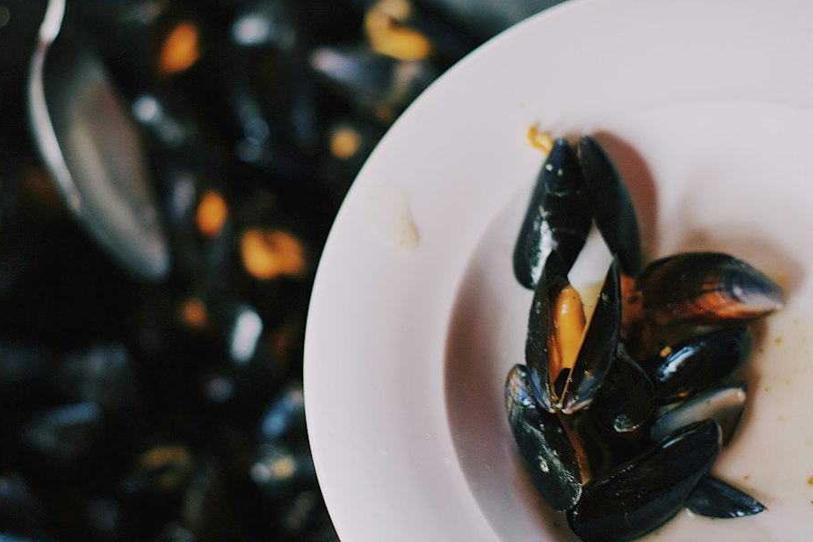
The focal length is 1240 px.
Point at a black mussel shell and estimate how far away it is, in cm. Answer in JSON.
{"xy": [595, 347], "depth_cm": 35.5}
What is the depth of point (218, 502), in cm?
53.2
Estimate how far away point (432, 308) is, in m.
0.367
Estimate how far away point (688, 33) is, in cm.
37.8
